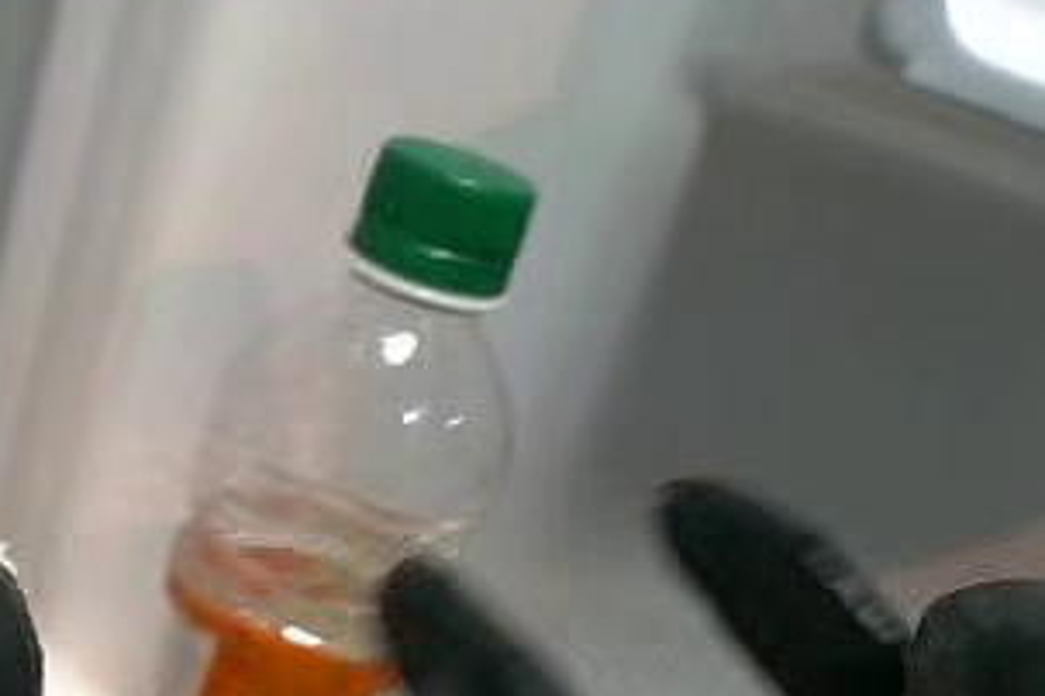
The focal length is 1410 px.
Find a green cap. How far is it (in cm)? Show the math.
Position in the image: (443, 218)
Endpoints: (367, 193), (518, 243)
Size in pixels = √((518 − 367)² + (243 − 193)²) = 159 px
True size ≈ 2.8 cm
Distance from the camera = focal length × true size / size in pixels = 1410 × 2.8 / 159 = 24.8 cm
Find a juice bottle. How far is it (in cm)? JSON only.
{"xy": [360, 428], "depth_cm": 27.8}
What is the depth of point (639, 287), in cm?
33.3
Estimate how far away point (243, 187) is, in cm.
32.5
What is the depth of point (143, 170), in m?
0.33
